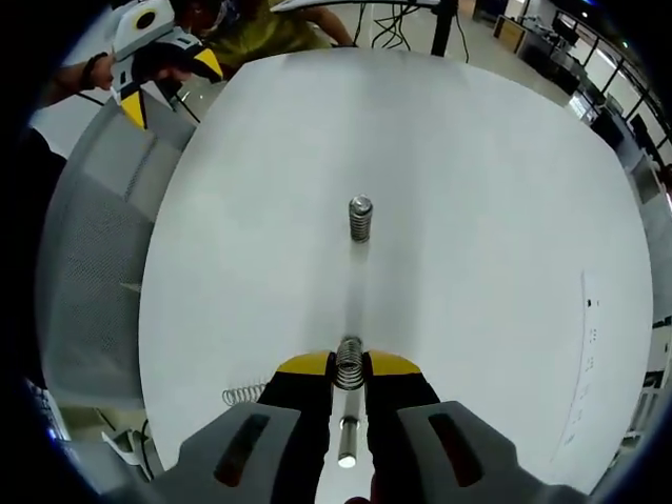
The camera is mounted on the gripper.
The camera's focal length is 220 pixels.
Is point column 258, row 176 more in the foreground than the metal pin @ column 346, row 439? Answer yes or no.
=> no
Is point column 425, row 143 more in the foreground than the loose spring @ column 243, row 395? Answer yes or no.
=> no
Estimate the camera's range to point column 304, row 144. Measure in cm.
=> I'd estimate 22.9cm.
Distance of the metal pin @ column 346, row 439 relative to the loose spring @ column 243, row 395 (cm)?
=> Roughly 9.9cm.
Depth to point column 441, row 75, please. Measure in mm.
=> Approximately 266mm.
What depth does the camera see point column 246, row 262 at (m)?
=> Approximately 0.194m.
